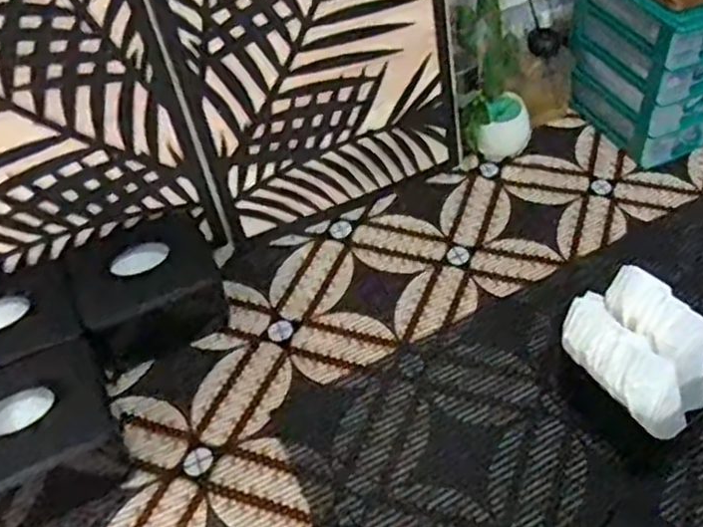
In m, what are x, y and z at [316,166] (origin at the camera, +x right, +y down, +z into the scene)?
(-0.038, -0.113, 0.845)

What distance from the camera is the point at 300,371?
74.7 centimetres

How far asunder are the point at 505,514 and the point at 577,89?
0.572 metres

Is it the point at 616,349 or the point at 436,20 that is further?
the point at 436,20

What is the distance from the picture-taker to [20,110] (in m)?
0.688

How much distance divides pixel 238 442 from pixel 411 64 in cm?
43.7

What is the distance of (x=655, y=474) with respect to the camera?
0.618 metres

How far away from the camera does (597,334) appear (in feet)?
1.978

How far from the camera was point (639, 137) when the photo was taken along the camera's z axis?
0.872m

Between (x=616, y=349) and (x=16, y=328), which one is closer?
(x=616, y=349)

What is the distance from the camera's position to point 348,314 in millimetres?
794

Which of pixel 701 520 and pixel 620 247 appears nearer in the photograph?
pixel 701 520

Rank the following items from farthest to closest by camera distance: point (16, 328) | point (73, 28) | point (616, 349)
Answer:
1. point (16, 328)
2. point (73, 28)
3. point (616, 349)

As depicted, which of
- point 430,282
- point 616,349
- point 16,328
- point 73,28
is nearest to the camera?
point 616,349

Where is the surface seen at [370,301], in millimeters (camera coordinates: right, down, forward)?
(23, 40, 803)

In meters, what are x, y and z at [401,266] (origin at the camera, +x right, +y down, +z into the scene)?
(0.059, 0.002, 0.829)

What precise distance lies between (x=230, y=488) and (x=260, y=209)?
0.309 metres

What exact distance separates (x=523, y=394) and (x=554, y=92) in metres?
0.434

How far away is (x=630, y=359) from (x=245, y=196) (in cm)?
45.7

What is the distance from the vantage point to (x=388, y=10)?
756 millimetres

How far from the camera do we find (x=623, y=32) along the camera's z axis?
2.669 feet

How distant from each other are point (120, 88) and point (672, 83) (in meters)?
0.593

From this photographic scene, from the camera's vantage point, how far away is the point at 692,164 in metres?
0.867
